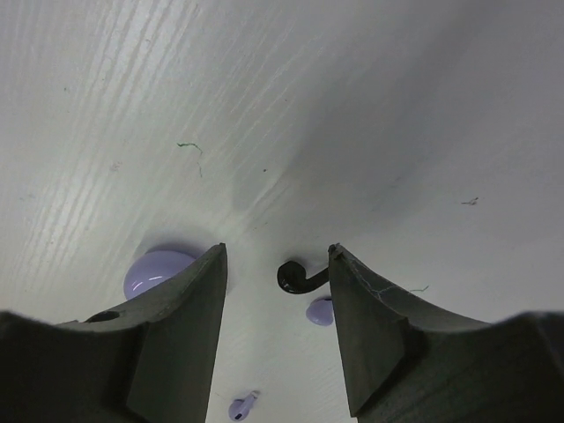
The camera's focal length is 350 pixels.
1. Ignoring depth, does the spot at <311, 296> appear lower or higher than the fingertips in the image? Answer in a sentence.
The spot at <311, 296> is lower in the image.
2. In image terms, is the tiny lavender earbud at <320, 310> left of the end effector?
No
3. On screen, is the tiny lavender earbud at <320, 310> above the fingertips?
No.
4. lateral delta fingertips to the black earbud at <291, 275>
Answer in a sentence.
The lateral offset of the black earbud at <291, 275> from the gripper fingertips is 0.007m right.
